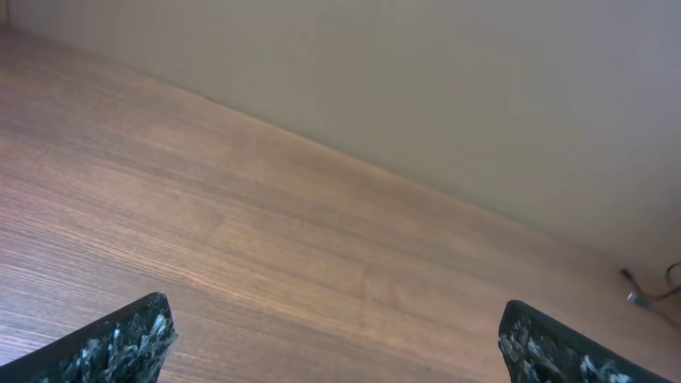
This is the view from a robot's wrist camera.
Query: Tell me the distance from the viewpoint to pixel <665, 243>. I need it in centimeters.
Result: 68 cm or so.
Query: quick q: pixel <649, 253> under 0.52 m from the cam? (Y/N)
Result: N
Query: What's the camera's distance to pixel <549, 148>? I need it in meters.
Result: Around 0.61 m.
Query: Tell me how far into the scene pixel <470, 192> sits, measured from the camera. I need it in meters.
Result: The camera is 0.66 m from pixel <470, 192>.
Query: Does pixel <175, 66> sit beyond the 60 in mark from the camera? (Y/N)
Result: N
